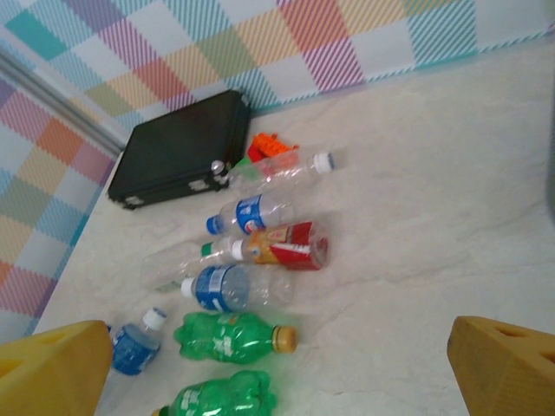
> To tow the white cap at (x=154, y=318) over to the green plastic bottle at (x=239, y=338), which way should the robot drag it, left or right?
right
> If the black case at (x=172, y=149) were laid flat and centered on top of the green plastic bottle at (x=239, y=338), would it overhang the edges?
yes
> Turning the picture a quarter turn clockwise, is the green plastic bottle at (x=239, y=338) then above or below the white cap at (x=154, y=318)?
below
